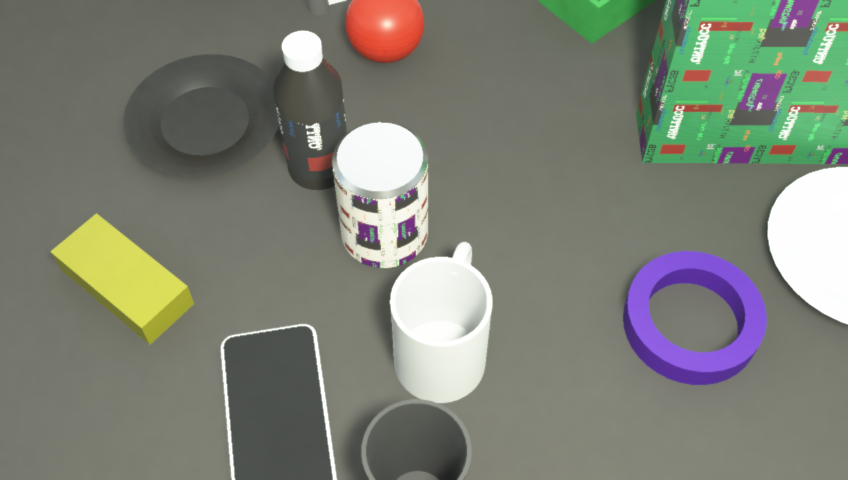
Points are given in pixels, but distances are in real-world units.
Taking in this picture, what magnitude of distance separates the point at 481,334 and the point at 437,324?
0.10 metres

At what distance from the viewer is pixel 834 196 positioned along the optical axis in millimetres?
903

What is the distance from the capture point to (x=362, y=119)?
96.3 cm

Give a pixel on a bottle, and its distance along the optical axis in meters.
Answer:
(309,111), 0.829 meters

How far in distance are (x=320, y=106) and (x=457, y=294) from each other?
0.18 meters

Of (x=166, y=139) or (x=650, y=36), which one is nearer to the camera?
(x=166, y=139)

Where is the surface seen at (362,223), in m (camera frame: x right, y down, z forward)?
(-0.048, -0.013, 0.820)

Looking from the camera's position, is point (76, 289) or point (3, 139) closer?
point (76, 289)

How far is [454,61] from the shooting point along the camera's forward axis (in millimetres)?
1001

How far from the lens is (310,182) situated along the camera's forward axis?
0.91m

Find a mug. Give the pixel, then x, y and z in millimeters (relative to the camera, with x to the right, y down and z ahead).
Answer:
(441, 315), at (14, 61, 836)

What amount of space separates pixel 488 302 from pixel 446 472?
12.7cm

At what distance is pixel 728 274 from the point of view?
2.771 ft

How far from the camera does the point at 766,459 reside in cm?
78.6

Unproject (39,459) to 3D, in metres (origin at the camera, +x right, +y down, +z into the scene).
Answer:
(-0.290, 0.165, 0.787)

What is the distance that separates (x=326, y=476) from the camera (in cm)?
77.0

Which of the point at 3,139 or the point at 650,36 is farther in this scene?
the point at 650,36

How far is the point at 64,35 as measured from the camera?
1020 millimetres

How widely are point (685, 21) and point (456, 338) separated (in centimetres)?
30.2
